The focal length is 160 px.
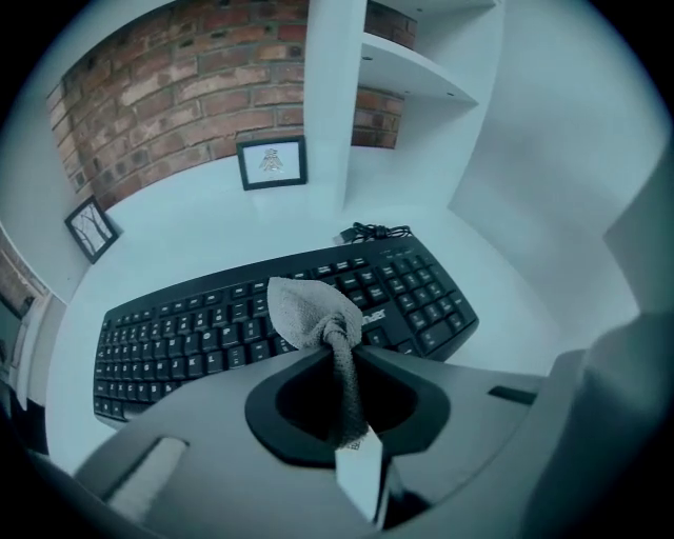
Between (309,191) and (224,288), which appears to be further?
(309,191)

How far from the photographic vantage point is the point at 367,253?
7.01 inches

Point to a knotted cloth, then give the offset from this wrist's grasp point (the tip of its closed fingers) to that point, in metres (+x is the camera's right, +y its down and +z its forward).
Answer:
(305, 312), offset (-0.033, -0.021, 0.005)

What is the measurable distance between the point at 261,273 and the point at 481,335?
0.832 feet

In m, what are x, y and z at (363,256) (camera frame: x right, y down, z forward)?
(0.026, -0.013, 0.174)

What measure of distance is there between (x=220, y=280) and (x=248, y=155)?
1.034 ft

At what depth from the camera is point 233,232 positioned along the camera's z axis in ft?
0.737

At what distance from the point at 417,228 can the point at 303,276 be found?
0.705ft

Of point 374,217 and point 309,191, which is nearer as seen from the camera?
point 374,217

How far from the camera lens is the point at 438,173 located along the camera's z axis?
0.316m

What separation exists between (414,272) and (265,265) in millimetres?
158

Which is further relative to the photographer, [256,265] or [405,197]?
[405,197]

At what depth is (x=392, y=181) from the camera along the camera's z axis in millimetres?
390

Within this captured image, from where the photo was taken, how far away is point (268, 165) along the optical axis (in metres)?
0.312

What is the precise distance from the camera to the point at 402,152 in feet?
1.259

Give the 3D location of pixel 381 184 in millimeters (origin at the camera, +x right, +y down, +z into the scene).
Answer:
(103, -206, 361)

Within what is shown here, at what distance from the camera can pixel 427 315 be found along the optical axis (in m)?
0.136

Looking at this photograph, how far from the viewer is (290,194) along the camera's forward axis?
31.9cm
